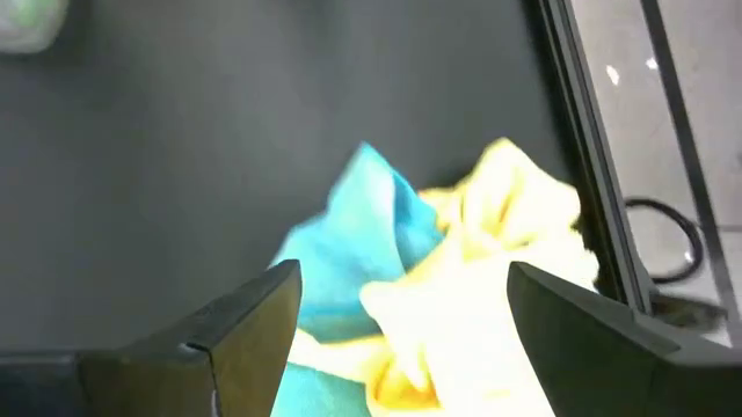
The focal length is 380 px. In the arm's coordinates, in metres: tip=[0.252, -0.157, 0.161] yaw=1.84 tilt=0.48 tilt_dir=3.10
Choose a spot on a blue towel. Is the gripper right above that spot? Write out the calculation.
Blue towel: at (359, 244)
Spot straight below the gripper: (357, 260)
Error right in the image: about 0.002 m
Error up in the image: about 0.010 m
Image right, in the arm's axes = (cos(yaw), sin(yaw)) = (cos(1.84), sin(1.84)) = (-0.266, 0.964)
Image up, in the arm's axes = (-sin(yaw), cos(yaw)) = (-0.964, -0.266)
Move = error right * image right + error up * image up = 0.002 * (-0.266, 0.964) + 0.010 * (-0.964, -0.266) = (-0.010, -0.001) m
New position = tip + move = (0.252, -0.157) + (-0.010, -0.001) = (0.242, -0.158) m
Distance to move = sqrt((-0.010)^2 + (-0.001)^2) = 0.010 m
Lined up (within 0.02 m)? 0.010 < 0.02, so yes
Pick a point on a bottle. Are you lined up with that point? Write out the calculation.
Bottle: at (27, 39)
Spot straight below the gripper: (357, 260)
Error right in the image: about -0.204 m
Error up in the image: about 0.134 m
Image right, in the arm's axes = (cos(yaw), sin(yaw)) = (cos(1.84), sin(1.84)) = (-0.266, 0.964)
Image up, in the arm's axes = (-sin(yaw), cos(yaw)) = (-0.964, -0.266)
Move = error right * image right + error up * image up = -0.204 * (-0.266, 0.964) + 0.134 * (-0.964, -0.266) = (-0.075, -0.232) m
New position = tip + move = (0.252, -0.157) + (-0.075, -0.232) = (0.177, -0.389) m
Distance to move = sqrt((-0.075)^2 + (-0.232)^2) = 0.244 m
Lined up (within 0.02 m)? 0.244 >= 0.02, so no
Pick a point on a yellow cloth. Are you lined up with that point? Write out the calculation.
Yellow cloth: at (444, 366)
Spot straight below the gripper: (357, 260)
Error right in the image: about 0.041 m
Error up in the image: about -0.053 m
Image right, in the arm's axes = (cos(yaw), sin(yaw)) = (cos(1.84), sin(1.84)) = (-0.266, 0.964)
Image up, in the arm's axes = (-sin(yaw), cos(yaw)) = (-0.964, -0.266)
Move = error right * image right + error up * image up = 0.041 * (-0.266, 0.964) + (-0.053) * (-0.964, -0.266) = (0.040, 0.054) m
New position = tip + move = (0.252, -0.157) + (0.040, 0.054) = (0.292, -0.103) m
Distance to move = sqrt(0.040^2 + 0.054^2) = 0.067 m
Lined up (within 0.02 m)? 0.067 >= 0.02, so no
